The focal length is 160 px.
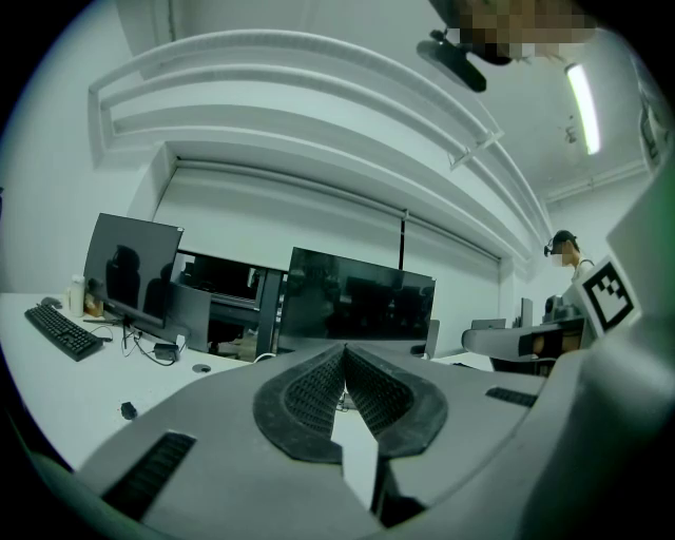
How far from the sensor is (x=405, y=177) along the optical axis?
101.0 cm

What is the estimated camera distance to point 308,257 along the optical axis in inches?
19.56

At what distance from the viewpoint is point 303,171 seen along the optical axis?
0.883m

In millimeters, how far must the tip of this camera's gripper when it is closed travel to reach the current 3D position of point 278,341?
435

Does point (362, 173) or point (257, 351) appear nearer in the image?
point (257, 351)

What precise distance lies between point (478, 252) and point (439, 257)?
29.76 inches

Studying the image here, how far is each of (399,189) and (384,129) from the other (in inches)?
16.04

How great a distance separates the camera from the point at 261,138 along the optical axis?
70.0 centimetres

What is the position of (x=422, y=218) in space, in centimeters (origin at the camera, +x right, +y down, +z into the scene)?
(68.3, -40.3, 119.9)

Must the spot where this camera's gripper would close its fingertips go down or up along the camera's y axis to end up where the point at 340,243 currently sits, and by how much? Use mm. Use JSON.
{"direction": "up", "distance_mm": 209}

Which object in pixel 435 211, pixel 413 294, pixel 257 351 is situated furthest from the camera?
pixel 435 211

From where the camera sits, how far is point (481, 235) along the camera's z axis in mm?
1238

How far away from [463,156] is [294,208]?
1137mm

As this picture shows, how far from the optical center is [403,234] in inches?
45.50

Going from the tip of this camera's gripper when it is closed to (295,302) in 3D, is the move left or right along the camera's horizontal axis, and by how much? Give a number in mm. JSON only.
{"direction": "left", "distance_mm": 143}

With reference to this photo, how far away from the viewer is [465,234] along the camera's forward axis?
128.7 centimetres

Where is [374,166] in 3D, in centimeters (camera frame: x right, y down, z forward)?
(23.0, -66.4, 92.3)

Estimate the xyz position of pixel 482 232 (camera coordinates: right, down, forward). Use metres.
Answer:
(1.389, -0.341, 1.223)

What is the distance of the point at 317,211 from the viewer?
976 mm

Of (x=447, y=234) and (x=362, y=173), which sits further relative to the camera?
(x=447, y=234)

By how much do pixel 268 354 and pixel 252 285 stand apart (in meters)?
0.444

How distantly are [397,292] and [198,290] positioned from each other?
0.761 meters

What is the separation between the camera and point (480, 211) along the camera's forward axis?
1159 millimetres

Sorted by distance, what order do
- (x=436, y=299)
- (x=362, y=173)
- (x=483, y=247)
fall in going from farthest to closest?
(x=483, y=247) → (x=436, y=299) → (x=362, y=173)

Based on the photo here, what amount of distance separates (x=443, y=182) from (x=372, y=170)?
1.920 ft

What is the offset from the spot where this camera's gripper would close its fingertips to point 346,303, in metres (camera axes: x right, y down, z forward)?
(0.015, 0.066, 0.412)

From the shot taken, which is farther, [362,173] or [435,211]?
[435,211]
